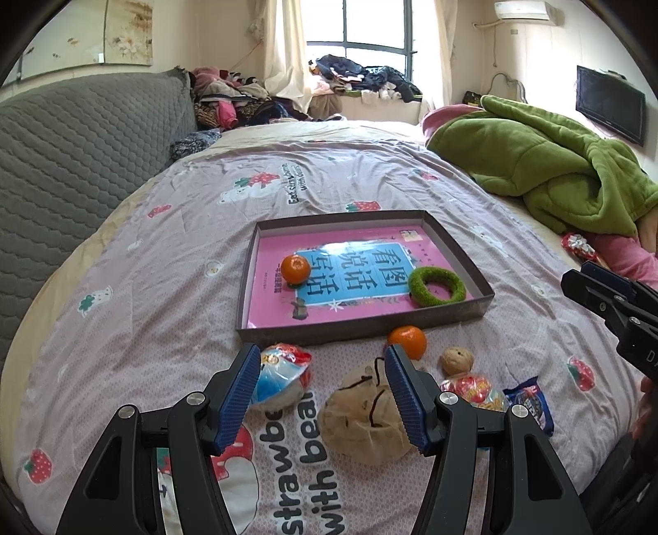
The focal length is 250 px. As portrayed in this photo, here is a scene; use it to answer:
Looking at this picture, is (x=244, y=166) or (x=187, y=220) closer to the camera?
(x=187, y=220)

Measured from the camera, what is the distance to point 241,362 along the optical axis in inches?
3.80

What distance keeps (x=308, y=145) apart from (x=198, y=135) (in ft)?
2.59

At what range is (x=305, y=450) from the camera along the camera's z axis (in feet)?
0.58

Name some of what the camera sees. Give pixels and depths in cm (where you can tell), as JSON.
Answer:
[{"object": "shallow grey box", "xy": [485, 297], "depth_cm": 25.8}, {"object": "walnut", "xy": [457, 361], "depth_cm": 20.8}, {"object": "beige pouch", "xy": [362, 420], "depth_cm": 16.8}, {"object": "crumpled green blanket", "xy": [555, 173]}, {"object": "green fuzzy ring", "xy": [437, 286]}]

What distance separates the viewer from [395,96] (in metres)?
2.21

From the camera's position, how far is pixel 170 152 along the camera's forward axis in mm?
1002

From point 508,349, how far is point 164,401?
1.257 feet

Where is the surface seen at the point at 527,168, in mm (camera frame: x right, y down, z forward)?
(554, -312, 478)

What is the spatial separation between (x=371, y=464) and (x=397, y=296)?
0.20 meters

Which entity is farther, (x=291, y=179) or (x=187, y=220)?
(x=291, y=179)

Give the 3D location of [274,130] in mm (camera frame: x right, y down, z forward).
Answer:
(-286, -866, 1243)

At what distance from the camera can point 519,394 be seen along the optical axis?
0.18 metres

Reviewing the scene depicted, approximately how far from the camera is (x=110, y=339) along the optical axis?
0.25 metres

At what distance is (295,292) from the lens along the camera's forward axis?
320 millimetres

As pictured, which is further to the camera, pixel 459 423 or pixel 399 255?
pixel 399 255

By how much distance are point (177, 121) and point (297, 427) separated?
5.146ft

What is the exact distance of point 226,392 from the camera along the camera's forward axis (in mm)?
79
